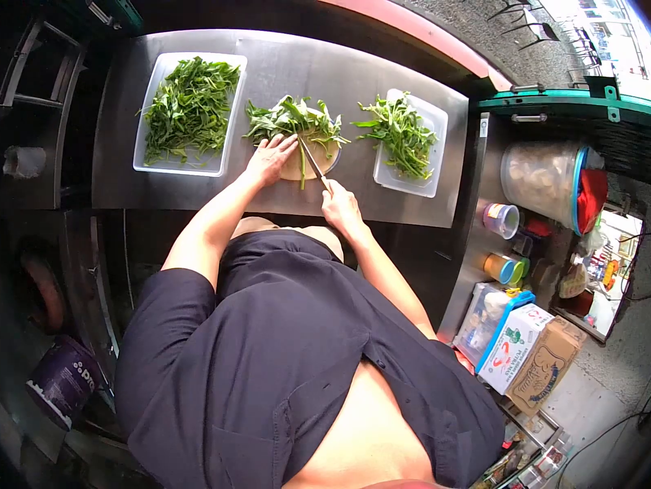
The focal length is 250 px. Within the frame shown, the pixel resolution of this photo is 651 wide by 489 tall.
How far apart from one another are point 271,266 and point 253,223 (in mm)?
279

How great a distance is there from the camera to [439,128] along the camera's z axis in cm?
80.7

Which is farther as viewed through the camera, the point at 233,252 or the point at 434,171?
the point at 434,171

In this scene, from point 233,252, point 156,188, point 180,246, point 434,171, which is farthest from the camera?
point 434,171

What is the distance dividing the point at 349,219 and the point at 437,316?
0.943 meters

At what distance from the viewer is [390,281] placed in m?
0.478

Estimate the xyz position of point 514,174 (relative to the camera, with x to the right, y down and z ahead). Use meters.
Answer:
(0.825, -0.306, 0.835)

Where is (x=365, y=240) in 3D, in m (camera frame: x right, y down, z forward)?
(0.080, -0.008, 0.503)

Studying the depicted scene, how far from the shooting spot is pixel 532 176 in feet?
2.412

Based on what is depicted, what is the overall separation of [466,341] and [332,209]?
1096 mm

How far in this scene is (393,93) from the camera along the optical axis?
70.3cm

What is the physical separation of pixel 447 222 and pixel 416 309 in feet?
2.258

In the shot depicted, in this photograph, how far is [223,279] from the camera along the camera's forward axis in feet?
1.477

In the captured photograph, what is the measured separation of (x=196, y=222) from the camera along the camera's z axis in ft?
1.263

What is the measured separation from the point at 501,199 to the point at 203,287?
120.3 cm

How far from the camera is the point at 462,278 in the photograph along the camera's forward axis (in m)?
1.057

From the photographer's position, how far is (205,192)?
66.2cm

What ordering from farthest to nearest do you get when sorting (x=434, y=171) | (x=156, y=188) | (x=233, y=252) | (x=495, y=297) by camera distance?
(x=495, y=297), (x=434, y=171), (x=156, y=188), (x=233, y=252)

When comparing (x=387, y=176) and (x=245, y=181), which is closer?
(x=245, y=181)

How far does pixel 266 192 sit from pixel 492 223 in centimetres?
92.1

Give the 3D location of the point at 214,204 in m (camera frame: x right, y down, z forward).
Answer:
(-0.206, -0.073, 0.429)

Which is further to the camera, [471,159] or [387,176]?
[471,159]

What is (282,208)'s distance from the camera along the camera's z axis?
2.512 ft
